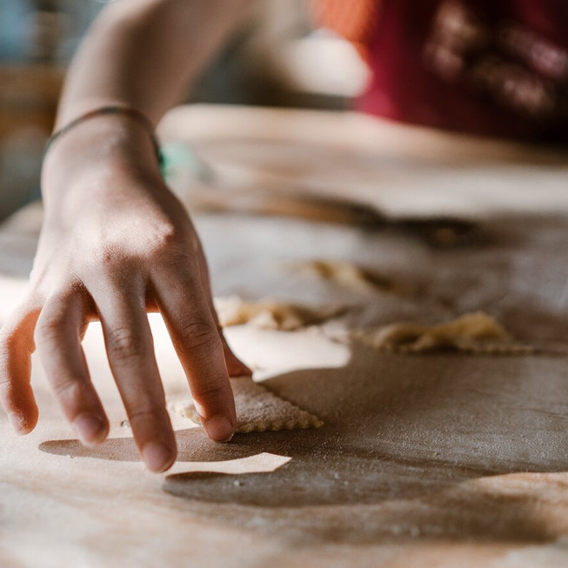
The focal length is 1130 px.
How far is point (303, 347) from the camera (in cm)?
47.7
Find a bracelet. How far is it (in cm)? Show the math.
Pixel: (108, 111)
Edges: (49, 136), (154, 127)
Apparent span = sqrt((154 - 49)^2 + (136 - 127)^2) = 105 px
True span: about 4.9 cm
Distance from the camera = focal length * true span / apparent span = 1130 * 4.9 / 105 = 52.7 cm
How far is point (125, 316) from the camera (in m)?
0.39
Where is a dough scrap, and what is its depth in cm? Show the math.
Pixel: (447, 337)
Edges: (364, 338), (528, 346)
Apparent span = sqrt((528 - 364)^2 + (346 - 338)^2) = 164 px
True span: about 7.0 cm
Distance from the camera = focal length * true span / apparent span = 1130 * 7.0 / 164 = 48.2 cm
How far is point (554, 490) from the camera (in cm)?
37.5
